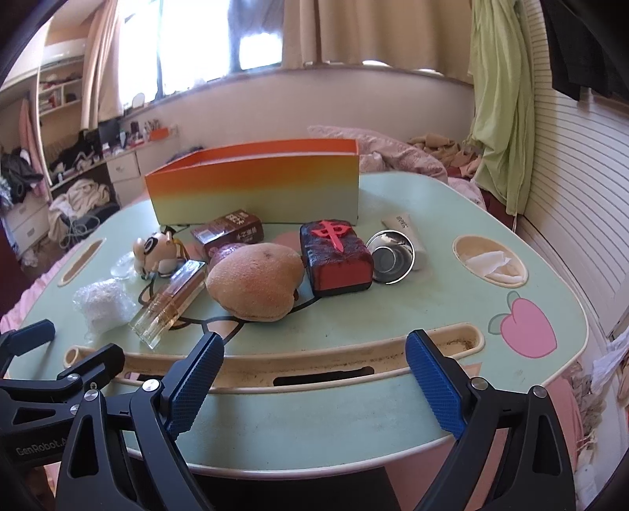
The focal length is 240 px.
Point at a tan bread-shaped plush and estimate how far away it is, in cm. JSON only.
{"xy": [255, 285], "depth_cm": 12.0}
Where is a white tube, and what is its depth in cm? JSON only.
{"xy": [417, 247], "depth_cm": 16.3}
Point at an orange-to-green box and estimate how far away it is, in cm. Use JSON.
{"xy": [255, 189], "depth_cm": 21.4}
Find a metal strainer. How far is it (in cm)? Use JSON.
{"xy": [391, 258], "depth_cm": 15.3}
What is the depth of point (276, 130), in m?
1.232
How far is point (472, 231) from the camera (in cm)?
21.6
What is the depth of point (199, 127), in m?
1.273
